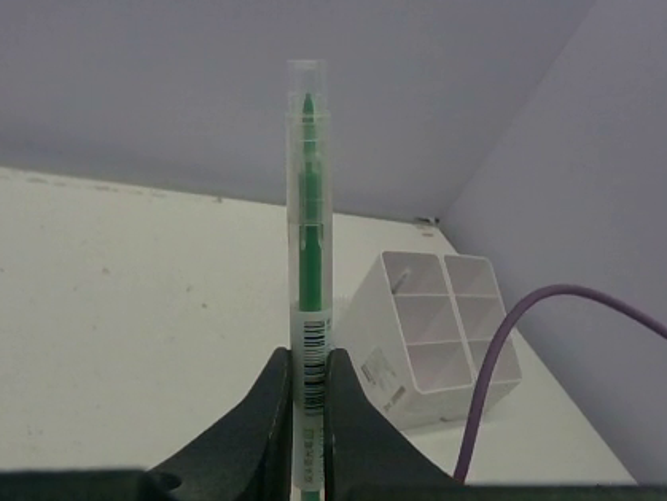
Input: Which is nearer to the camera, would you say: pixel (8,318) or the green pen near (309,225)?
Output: The green pen near (309,225).
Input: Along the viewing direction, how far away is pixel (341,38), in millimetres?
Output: 814 millimetres.
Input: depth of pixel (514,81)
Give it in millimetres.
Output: 1018 millimetres.
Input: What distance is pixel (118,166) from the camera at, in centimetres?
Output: 80.0 centimetres.
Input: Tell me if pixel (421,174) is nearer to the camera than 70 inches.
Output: Yes.
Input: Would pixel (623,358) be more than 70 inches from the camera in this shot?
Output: No.
